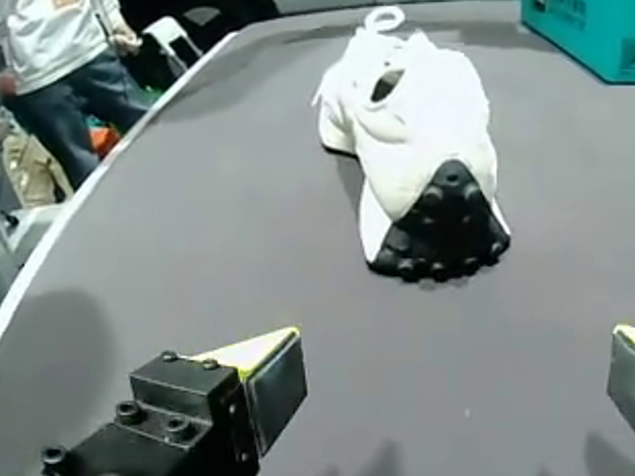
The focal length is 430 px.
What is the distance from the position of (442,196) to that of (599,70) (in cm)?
41.4

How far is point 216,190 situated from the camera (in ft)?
1.258

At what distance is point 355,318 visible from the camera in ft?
0.792

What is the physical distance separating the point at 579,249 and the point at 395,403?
153 millimetres

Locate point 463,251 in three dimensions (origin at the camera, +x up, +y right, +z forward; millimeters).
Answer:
(-8, 82, 236)

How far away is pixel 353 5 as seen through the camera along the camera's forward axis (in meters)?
2.424

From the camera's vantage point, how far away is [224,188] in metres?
0.383

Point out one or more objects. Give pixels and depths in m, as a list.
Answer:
- sneaker (412, 149): 0.217 m

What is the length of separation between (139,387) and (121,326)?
0.214 metres

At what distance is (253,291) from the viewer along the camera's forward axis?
275mm

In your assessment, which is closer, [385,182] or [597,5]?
[385,182]

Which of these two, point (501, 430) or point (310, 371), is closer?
point (501, 430)

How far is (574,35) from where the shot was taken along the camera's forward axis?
1.563 ft

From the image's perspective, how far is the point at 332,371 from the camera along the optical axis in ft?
0.713

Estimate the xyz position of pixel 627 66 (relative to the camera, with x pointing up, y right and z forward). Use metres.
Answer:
(0.210, 0.369, 0.395)

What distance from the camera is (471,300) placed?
230 millimetres

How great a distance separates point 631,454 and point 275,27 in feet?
3.321
